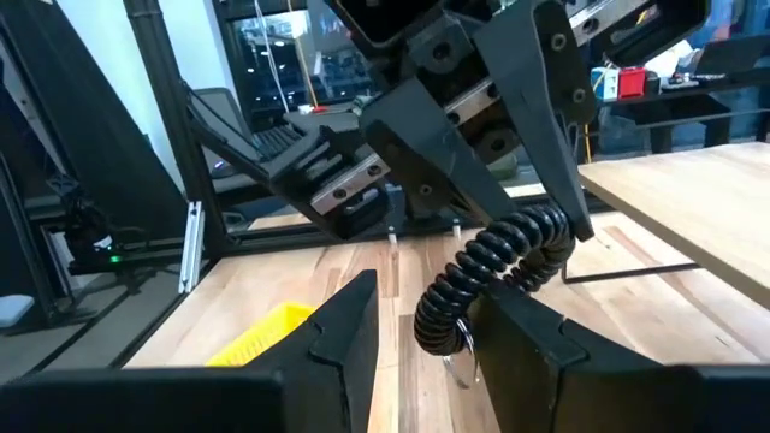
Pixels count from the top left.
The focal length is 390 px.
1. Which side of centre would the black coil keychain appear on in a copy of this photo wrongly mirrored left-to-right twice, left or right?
right
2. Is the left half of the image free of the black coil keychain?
yes
